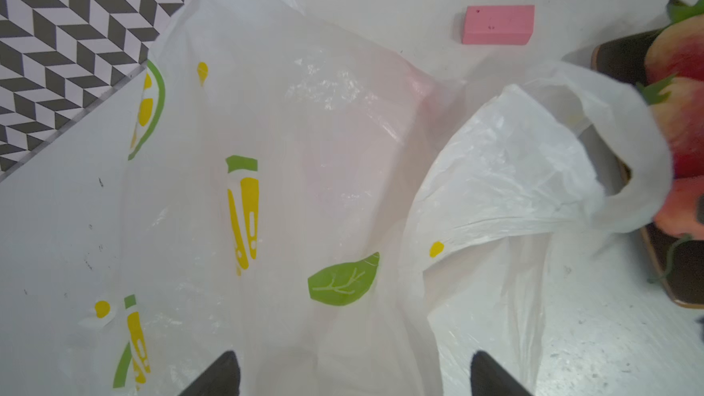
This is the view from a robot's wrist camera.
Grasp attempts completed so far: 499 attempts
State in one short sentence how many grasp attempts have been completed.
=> 499 grasp attempts have been completed so far.
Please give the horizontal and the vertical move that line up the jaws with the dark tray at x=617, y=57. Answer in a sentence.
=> The offset is 24.4cm right and 9.1cm up.
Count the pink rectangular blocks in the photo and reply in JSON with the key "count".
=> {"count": 1}
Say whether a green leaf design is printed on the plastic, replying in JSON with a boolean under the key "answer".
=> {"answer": true}
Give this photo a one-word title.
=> Bag
